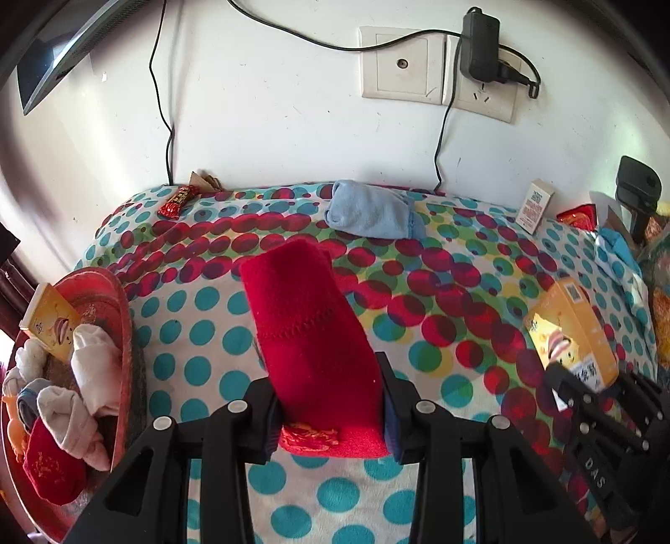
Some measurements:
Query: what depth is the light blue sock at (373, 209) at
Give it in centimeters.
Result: About 22.5 cm from the camera.
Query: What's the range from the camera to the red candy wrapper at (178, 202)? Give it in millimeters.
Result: Estimated at 294 mm.
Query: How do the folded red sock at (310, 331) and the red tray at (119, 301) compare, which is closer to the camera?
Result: The folded red sock, it seems.
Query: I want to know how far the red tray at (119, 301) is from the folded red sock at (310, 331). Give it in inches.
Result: It comes to 7.5 in.
